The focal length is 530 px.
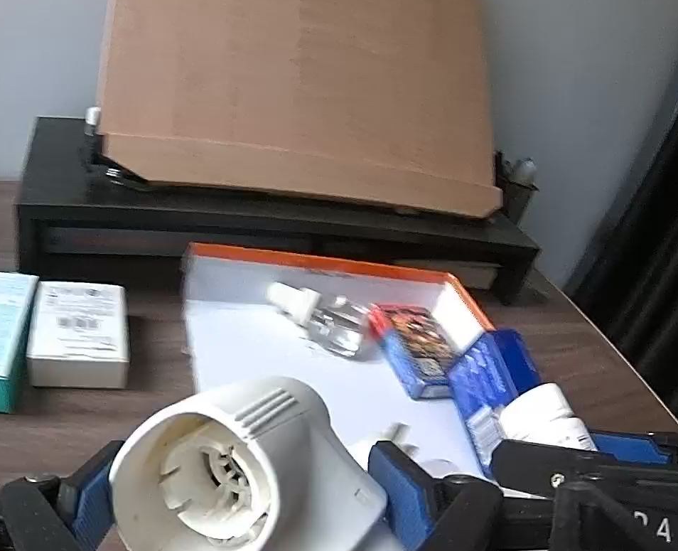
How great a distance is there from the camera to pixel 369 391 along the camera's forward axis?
0.361 meters

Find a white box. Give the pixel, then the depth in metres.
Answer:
[79, 333], 0.283 metres

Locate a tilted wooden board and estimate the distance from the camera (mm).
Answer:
(298, 52), 417 mm

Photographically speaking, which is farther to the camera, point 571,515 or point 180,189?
point 180,189

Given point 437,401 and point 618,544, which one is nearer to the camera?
point 618,544

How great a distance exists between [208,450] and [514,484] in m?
0.111

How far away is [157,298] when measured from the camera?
1.231 feet

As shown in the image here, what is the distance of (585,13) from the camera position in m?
0.637

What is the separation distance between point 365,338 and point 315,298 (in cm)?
5.7

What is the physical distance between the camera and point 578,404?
17.53 inches

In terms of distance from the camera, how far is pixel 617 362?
0.545 metres

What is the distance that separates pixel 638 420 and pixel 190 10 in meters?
0.550

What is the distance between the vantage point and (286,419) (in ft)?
0.351

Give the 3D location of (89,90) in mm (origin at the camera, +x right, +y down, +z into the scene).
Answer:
(-234, -187, 455)

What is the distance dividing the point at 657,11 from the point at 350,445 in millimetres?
842

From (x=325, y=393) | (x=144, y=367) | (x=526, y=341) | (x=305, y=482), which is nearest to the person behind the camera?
(x=305, y=482)

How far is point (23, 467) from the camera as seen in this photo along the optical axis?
0.221 meters

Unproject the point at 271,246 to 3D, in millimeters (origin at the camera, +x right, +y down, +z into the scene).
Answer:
(-50, -22, 394)

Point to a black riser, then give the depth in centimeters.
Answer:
(255, 215), 37.0 centimeters

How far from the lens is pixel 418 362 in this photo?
0.375 metres

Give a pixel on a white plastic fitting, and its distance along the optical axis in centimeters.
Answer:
[234,489], 11.3 centimeters
